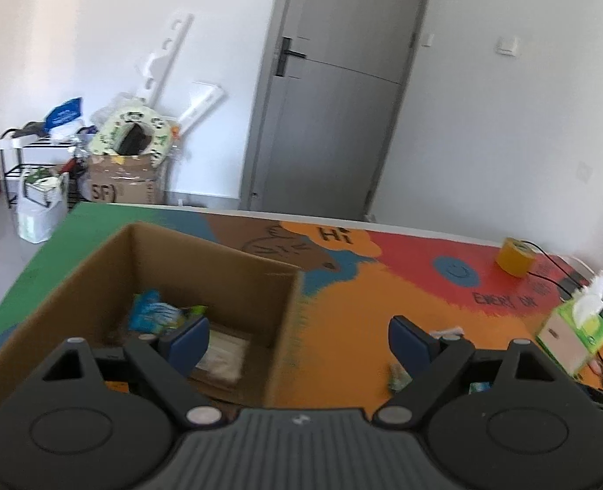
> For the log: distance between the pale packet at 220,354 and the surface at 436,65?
approximately 173.7 centimetres
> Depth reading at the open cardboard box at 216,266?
approximately 25.2 centimetres
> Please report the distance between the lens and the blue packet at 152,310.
approximately 22.8 centimetres
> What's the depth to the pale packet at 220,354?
approximately 23.6 centimetres
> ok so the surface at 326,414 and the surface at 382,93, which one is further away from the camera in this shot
the surface at 382,93
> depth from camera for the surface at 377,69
approximately 166.2 centimetres
